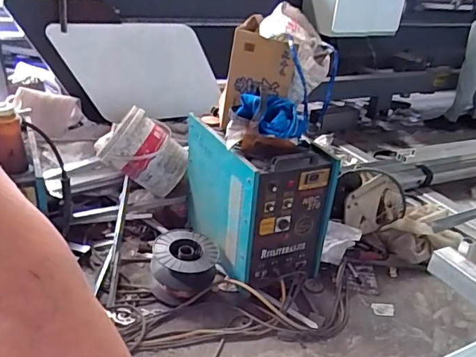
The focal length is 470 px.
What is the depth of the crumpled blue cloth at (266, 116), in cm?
165.0
